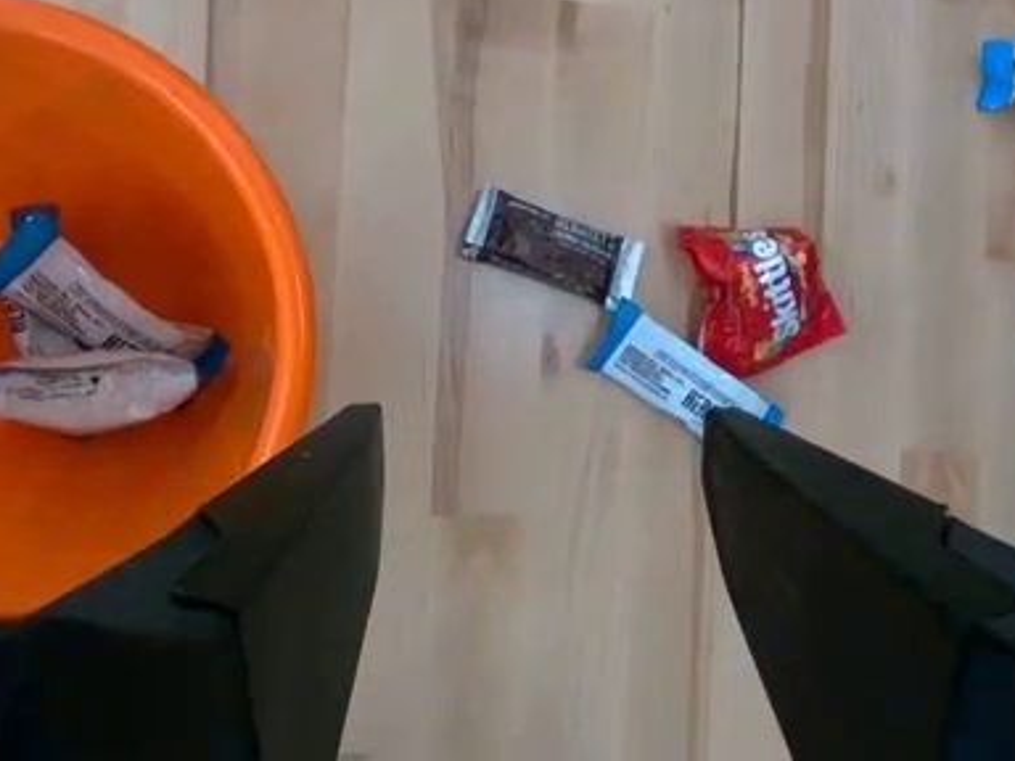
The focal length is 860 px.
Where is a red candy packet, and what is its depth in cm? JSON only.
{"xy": [770, 315], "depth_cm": 36.1}
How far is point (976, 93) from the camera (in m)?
0.408
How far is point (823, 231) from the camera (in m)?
0.391
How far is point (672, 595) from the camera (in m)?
0.372
